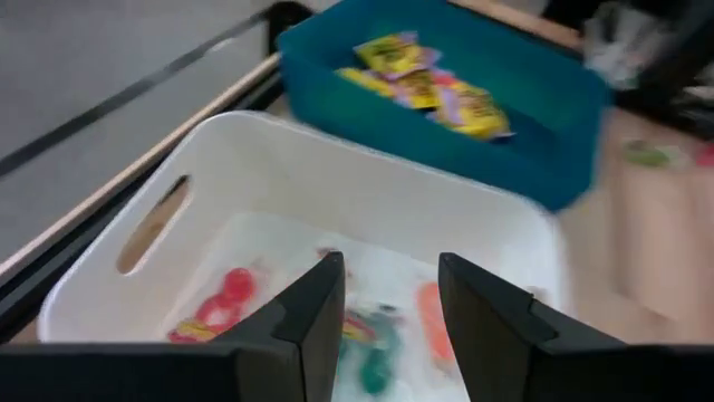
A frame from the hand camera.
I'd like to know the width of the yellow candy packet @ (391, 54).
6 cm wide.
